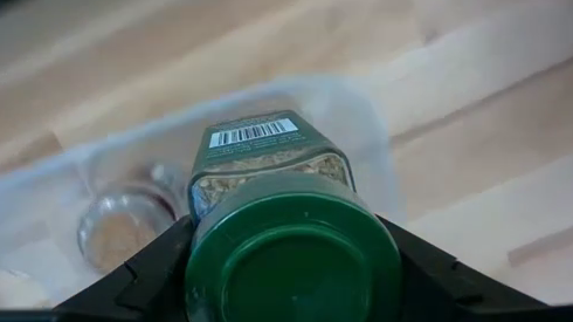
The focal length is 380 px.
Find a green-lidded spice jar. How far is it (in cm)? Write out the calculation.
Pixel: (294, 276)
Endpoints: (194, 241), (390, 239)
Size in the image = sqrt((390 - 194)^2 + (241 - 239)^2) = 196 px
Actual size ≈ 3.8 cm
Distance from the camera = focal length * actual size / size in the image = 380 * 3.8 / 196 = 7.4 cm
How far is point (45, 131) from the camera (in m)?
0.192
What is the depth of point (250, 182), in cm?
8.3
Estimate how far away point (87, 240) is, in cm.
14.5
